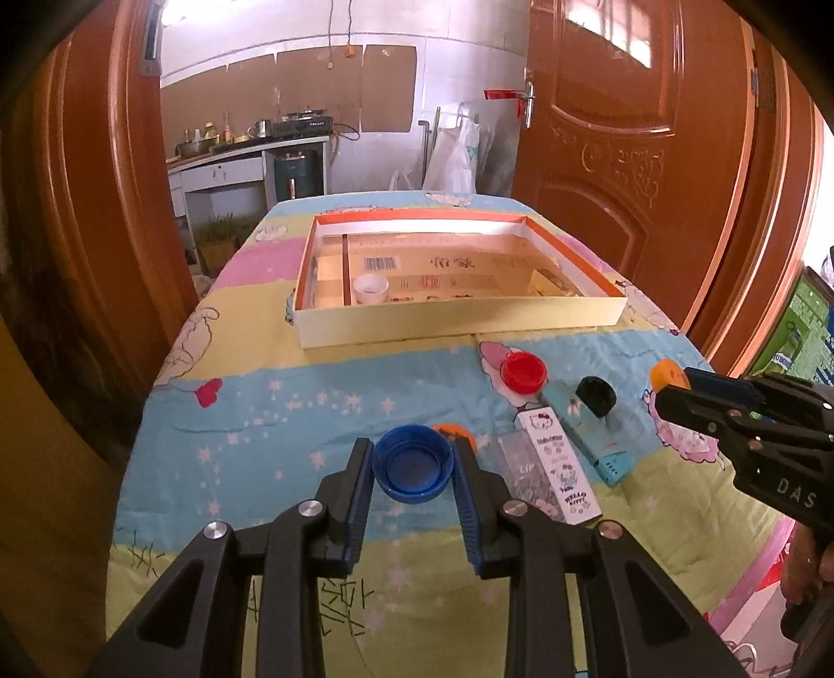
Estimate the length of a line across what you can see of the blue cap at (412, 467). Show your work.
True size: about 3.0 cm
Opposite edges: (412, 424), (412, 503)
Size in pixels = 503 - 424 = 79 px
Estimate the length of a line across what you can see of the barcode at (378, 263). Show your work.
True size: about 3.3 cm
Opposite edges: (364, 264), (396, 263)
Size in pixels = sqrt((396 - 364)^2 + (264 - 263)^2) = 32 px
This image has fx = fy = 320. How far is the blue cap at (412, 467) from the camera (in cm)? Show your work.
Depth = focal length * true size / size in pixels = 320 * 3.0 / 79 = 12.2 cm
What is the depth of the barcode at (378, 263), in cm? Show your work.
Depth = focal length * true size / size in pixels = 320 * 3.3 / 32 = 33.0 cm
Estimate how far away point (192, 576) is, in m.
0.05
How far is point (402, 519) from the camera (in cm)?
14.3
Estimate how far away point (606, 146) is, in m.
0.56
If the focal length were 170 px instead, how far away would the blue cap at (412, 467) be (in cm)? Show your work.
Depth = focal length * true size / size in pixels = 170 * 3.0 / 79 = 6.5 cm
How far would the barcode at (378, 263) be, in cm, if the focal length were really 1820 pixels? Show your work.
Depth = focal length * true size / size in pixels = 1820 * 3.3 / 32 = 187.7 cm
